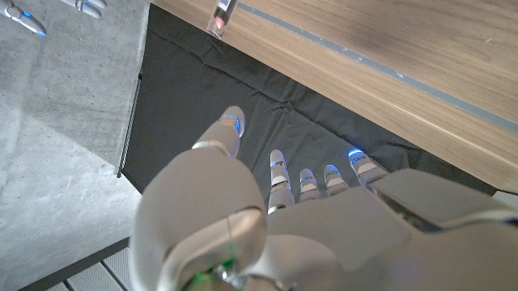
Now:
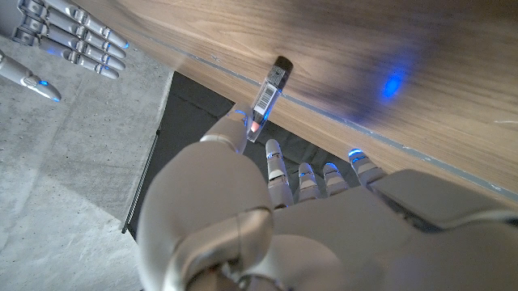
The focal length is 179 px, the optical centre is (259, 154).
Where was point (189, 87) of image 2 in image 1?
[168, 23]
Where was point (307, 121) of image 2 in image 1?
[278, 43]
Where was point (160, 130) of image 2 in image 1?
[142, 74]
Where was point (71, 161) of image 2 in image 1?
[54, 102]
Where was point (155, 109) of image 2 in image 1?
[134, 50]
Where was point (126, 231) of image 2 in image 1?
[121, 176]
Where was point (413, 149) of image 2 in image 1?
[349, 51]
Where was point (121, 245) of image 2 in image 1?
[119, 189]
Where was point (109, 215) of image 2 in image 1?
[102, 160]
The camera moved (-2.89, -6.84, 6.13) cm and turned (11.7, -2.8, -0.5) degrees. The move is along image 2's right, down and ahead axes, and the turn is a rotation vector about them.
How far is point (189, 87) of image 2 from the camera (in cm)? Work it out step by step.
Same point in image 1: (168, 23)
Lens distortion: small, but non-square pixels can throw off triangulation
Estimated depth ≈ 81.1 cm
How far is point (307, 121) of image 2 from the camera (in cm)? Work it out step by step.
Same point in image 1: (278, 43)
Lens distortion: small, but non-square pixels can throw off triangulation
Estimated depth ≈ 30.9 cm
